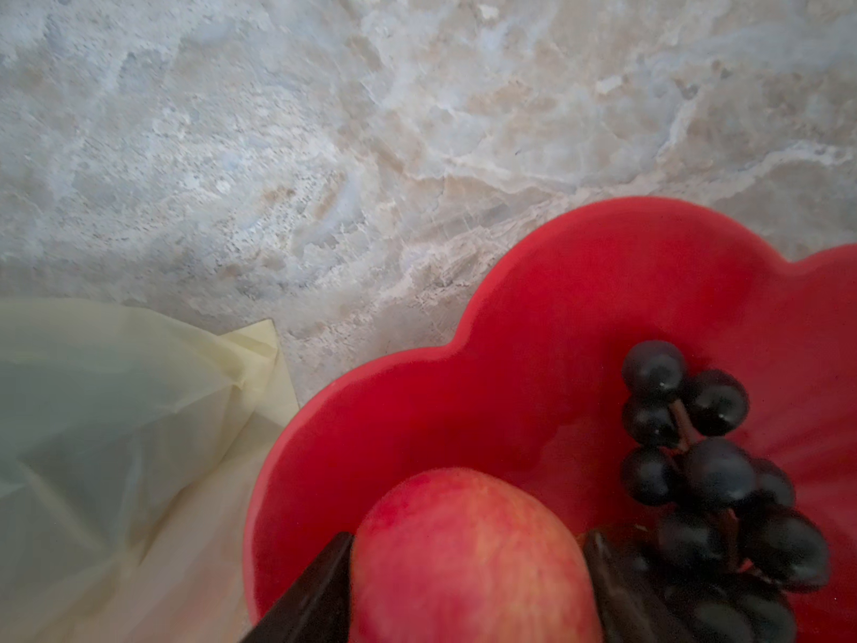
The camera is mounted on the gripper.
Prompt: If the robot picked up the red apple and carried it over to the red flower plate near (851,336), would it move up or down in the image?
Response: Up.

Prompt: which way from the gripper is the red flower plate near (851,336) in the image, left or right?
Response: Right.

Prompt: With respect to the red apple, where is the red flower plate near (851,336) in depth from the camera: farther or closer?
Response: Farther.

Prompt: In the picture, would the red apple be moved right or left to get to the red flower plate near (851,336)?
Response: Right.

